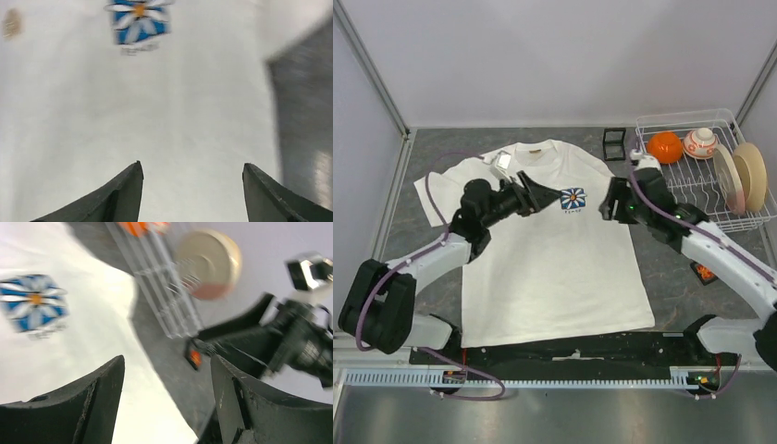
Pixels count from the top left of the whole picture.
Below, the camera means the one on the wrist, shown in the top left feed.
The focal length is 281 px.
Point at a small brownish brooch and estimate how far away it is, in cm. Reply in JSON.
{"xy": [11, 24], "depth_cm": 41.0}
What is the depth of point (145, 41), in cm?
34.2
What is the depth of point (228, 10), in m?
0.302
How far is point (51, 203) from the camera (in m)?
0.395
